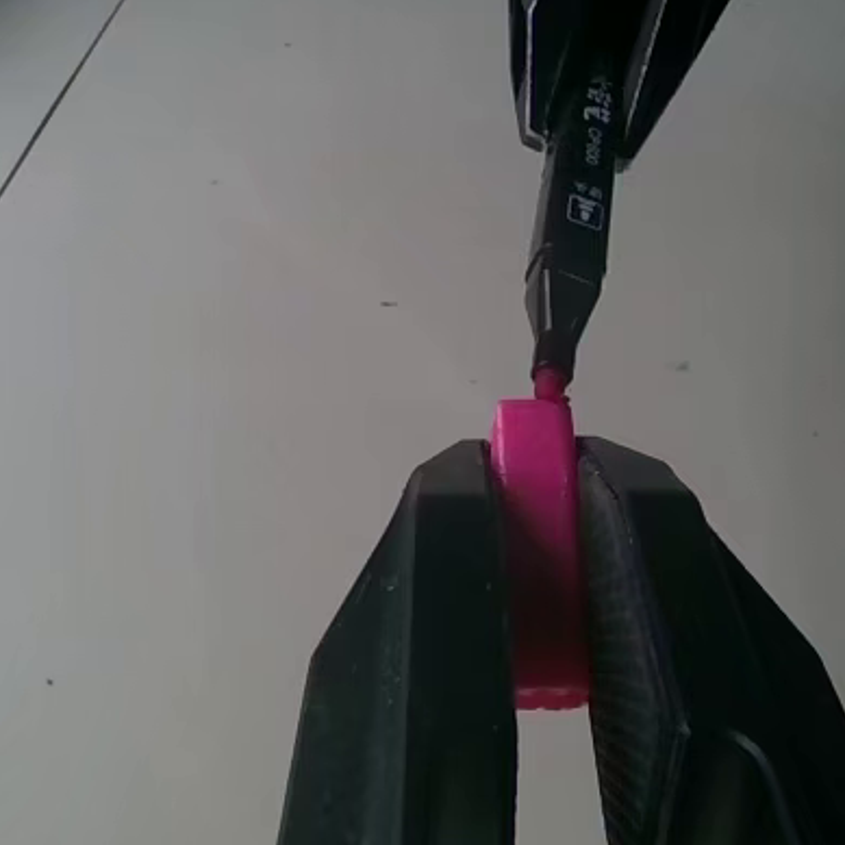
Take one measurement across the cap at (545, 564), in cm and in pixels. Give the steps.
Real span ≈ 3.2 cm
Opposite edges: (528, 400), (560, 707)
Span in the image = √((560 - 528)² + (707 - 400)²) = 309 px
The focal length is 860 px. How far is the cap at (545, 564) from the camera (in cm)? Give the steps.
Depth = focal length × real span / span in the image = 860 × 3.2 / 309 = 8.9 cm
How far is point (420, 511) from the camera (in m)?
0.077
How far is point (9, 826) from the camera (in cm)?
14.5
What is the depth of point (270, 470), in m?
0.187
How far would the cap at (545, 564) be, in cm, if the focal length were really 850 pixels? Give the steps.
Depth = focal length × real span / span in the image = 850 × 3.2 / 309 = 8.8 cm
